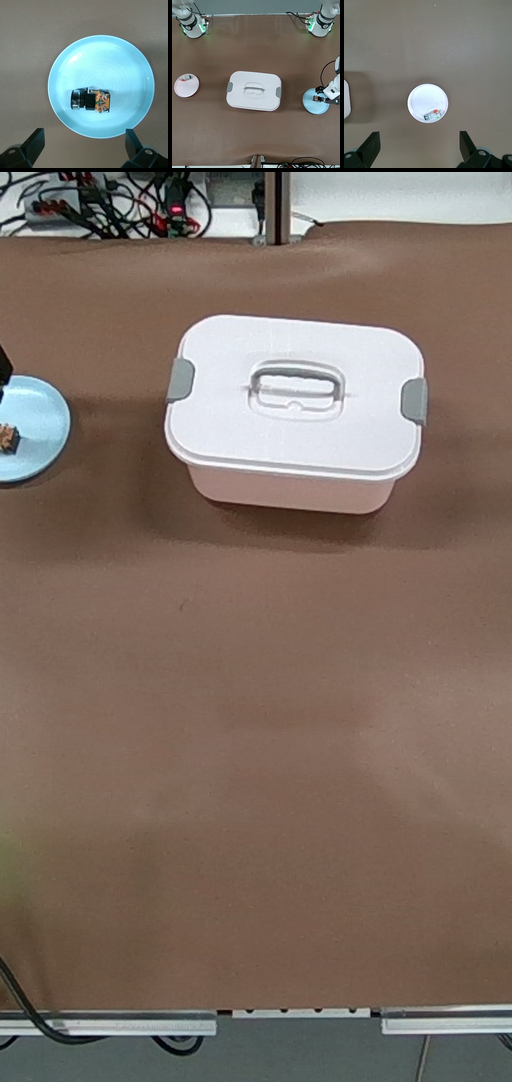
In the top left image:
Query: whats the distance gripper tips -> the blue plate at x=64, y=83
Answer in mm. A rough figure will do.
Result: roughly 120 mm
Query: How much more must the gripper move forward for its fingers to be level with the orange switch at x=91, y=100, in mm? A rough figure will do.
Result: roughly 70 mm
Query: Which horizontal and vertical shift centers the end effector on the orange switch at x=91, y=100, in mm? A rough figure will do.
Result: 7 mm to the right, 29 mm up
